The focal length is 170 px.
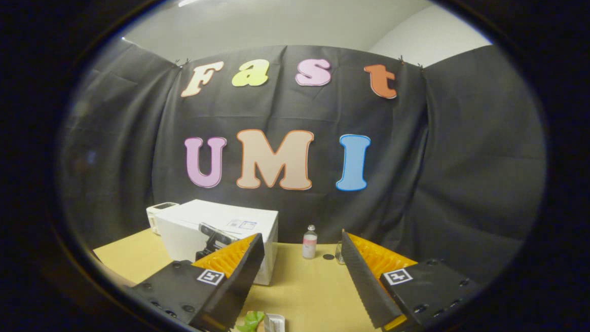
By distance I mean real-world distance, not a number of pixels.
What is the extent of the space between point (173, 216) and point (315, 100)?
0.826 metres

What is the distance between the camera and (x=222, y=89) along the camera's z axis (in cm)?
74.4

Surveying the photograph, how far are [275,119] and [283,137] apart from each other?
109 millimetres

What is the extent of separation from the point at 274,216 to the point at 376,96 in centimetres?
81.5

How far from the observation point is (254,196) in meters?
0.748

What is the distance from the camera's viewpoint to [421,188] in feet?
2.134

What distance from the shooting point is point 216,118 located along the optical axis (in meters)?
0.752

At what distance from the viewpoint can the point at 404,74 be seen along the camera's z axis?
652 millimetres

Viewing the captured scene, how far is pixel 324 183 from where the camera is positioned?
2.405ft

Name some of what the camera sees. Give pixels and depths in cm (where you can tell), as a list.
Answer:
- food (260,328)
- small bottle (309,242): 60.8 cm

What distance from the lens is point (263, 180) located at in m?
0.743

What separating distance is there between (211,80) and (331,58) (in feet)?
2.341

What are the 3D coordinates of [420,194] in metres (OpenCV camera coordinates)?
(0.655, 0.171, 0.645)

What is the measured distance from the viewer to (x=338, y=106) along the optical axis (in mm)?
715

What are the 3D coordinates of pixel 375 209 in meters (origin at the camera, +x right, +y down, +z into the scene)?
(0.409, 0.250, 0.724)
